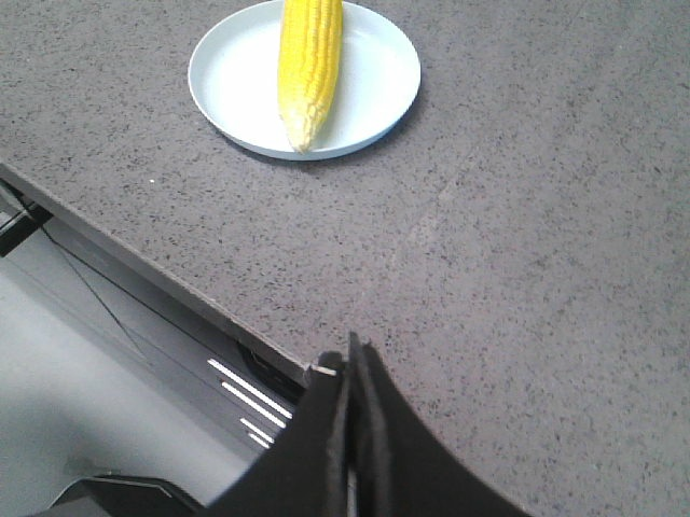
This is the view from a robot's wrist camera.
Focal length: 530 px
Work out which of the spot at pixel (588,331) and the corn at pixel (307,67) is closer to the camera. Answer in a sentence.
Pretty sure it's the spot at pixel (588,331).
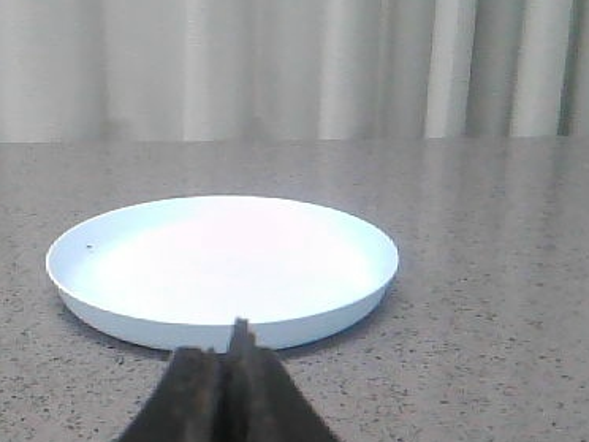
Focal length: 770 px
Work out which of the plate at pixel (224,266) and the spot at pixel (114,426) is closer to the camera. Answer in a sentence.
Pretty sure it's the spot at pixel (114,426).
